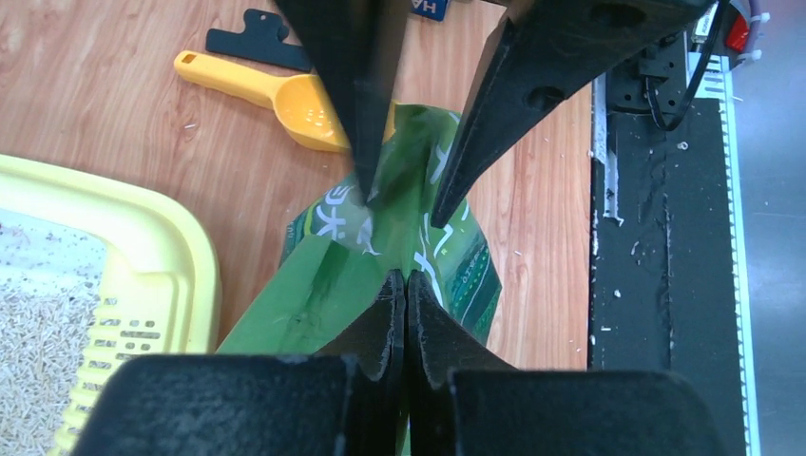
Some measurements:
[request] If the litter box at (138, 275) were shoved to the left across the picture, would it head toward the edge or the middle?
[reply] the edge
[request] If the wrist turned the camera toward the litter box at (138, 275), would it be turning right or left?
[reply] left
